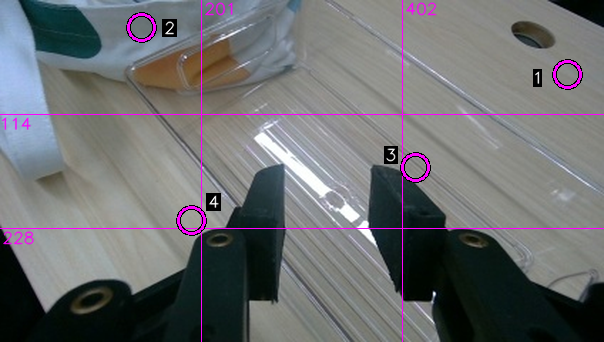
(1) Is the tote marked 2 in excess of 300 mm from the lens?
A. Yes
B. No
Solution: B.
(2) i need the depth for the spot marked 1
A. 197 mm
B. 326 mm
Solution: B.
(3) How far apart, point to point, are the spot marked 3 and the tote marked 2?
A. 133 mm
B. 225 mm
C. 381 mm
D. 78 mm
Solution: B.
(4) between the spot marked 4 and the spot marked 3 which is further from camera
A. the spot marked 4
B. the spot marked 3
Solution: B.
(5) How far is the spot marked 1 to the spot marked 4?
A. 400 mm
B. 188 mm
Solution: A.
